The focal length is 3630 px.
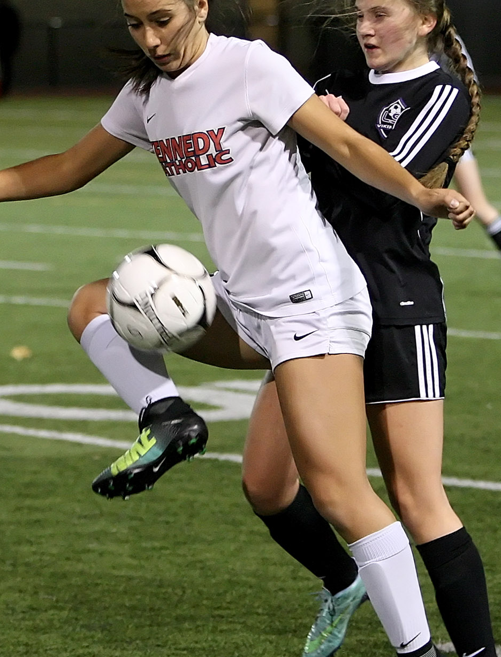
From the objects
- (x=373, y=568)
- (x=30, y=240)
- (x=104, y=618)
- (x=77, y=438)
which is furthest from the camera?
(x=30, y=240)

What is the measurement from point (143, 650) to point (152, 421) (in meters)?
1.60

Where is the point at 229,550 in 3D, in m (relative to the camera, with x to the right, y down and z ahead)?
(-0.07, 0.76, 12.51)

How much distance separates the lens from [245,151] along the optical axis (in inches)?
332

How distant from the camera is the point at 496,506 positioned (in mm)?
13564

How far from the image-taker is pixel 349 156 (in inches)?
323

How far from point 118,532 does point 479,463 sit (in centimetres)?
239

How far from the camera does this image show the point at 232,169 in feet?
27.7

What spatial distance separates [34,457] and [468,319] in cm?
734

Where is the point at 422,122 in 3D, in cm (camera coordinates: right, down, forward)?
(42, -50, 881)

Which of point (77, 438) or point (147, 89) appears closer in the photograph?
point (147, 89)

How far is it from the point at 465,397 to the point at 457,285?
7.53 m

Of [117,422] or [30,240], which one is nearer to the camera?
[117,422]

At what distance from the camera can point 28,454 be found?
15.6 metres

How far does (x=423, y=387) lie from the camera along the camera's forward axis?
8.76 m

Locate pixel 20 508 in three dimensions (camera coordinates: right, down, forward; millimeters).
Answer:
(-871, 681, 13749)

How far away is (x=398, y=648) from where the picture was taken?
8.67 meters

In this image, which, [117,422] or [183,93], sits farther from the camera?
[117,422]

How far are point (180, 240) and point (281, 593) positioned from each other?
723 inches

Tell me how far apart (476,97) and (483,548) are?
11.7 feet

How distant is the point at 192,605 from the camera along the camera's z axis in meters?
11.2

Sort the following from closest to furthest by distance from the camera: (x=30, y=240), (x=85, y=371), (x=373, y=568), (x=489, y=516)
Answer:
(x=373, y=568)
(x=489, y=516)
(x=85, y=371)
(x=30, y=240)

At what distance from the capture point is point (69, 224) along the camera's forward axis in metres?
33.5
